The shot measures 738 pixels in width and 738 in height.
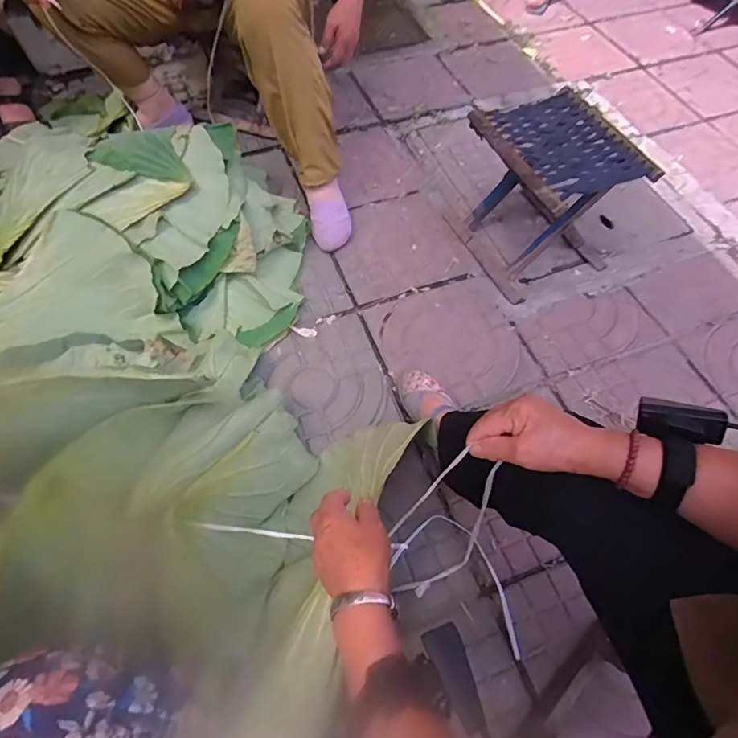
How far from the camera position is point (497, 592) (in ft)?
2.56

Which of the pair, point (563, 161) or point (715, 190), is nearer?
point (563, 161)

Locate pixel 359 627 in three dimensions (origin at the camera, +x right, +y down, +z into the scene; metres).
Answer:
(-0.007, 0.203, 0.382)

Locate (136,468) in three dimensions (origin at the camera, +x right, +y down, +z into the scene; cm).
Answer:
(-31.2, 13.3, 65.1)

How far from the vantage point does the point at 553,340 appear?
101.6cm

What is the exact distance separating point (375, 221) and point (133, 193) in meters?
0.53

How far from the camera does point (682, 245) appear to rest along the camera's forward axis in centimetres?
119.3

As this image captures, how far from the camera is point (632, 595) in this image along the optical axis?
44.2 centimetres

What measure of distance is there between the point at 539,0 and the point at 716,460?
1681 mm

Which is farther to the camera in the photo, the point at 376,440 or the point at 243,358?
the point at 243,358

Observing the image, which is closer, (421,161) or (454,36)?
(421,161)

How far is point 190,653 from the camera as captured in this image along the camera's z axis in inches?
25.83

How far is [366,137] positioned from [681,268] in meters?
0.86

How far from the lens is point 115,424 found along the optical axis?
2.094 ft

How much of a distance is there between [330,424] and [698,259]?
98.1cm

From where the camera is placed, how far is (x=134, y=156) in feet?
3.21

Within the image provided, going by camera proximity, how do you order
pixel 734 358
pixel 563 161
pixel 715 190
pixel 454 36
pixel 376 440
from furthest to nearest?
pixel 454 36
pixel 715 190
pixel 734 358
pixel 563 161
pixel 376 440

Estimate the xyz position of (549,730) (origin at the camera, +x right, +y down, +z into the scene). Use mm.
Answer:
(257, 514, 691)

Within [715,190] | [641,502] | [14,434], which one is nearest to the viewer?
[641,502]

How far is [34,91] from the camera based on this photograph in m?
1.39

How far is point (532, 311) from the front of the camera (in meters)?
1.04

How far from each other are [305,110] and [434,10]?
2.869 ft

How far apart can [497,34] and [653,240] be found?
32.27 inches
